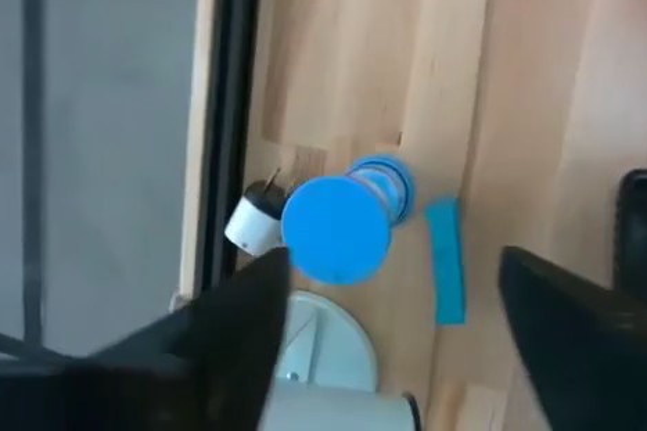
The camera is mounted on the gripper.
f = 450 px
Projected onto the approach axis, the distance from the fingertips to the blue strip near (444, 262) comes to four inches.
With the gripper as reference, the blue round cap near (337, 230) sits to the left.
